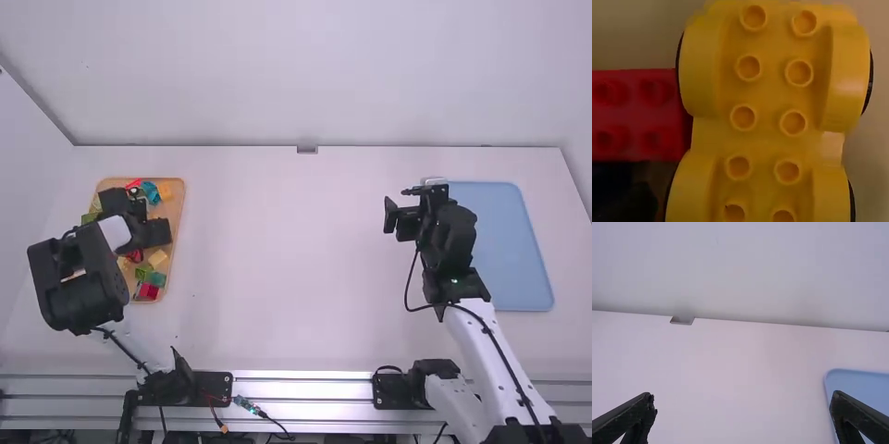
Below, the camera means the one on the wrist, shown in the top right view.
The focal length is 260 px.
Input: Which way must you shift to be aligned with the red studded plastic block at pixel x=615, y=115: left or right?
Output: left
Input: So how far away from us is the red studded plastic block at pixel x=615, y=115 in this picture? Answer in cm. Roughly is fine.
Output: 9
